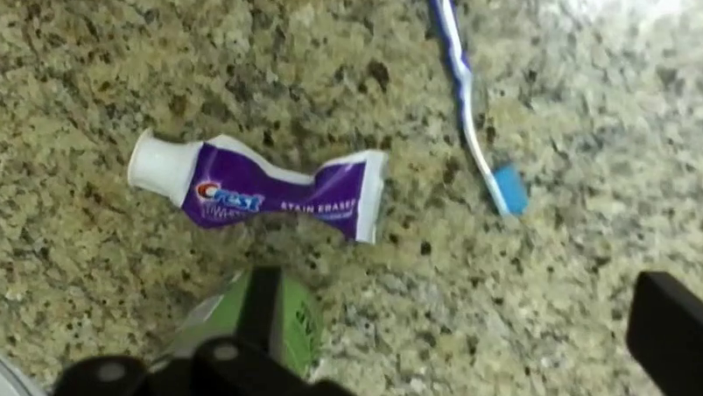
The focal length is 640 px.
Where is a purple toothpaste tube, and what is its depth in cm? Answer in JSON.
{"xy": [213, 174], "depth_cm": 32.1}
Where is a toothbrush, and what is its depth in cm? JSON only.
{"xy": [504, 181], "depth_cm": 30.8}
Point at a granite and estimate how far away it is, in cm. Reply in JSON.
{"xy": [25, 28], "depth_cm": 33.7}
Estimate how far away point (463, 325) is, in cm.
35.0
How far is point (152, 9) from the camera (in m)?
0.319
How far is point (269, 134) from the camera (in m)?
0.331
